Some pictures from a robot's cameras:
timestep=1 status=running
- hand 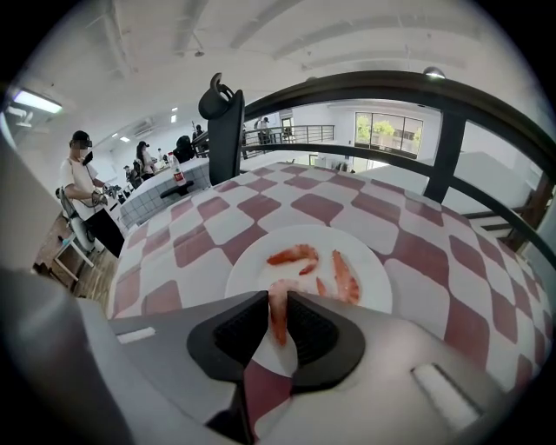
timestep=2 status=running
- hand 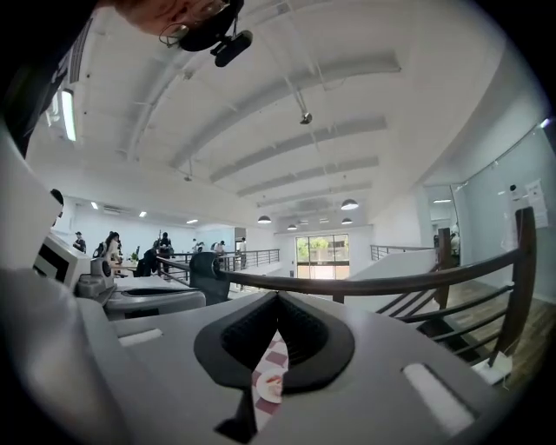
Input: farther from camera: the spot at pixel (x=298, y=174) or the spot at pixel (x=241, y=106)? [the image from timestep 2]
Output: spot at pixel (x=298, y=174)
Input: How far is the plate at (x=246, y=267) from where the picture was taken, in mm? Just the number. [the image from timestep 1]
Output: 132
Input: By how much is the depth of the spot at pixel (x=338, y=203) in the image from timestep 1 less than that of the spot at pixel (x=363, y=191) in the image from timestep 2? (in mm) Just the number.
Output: 4431
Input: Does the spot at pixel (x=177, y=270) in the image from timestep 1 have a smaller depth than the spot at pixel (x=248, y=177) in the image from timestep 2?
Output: yes
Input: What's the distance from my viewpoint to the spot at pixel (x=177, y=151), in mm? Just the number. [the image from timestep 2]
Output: 2612
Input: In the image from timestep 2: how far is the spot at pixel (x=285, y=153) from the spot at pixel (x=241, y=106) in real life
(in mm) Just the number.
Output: 1679
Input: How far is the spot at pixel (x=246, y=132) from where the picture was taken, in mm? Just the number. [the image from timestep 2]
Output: 2538
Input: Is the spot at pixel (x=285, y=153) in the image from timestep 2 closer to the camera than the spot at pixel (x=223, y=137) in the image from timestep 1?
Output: no
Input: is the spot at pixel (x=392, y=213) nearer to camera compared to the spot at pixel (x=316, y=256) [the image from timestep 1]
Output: no
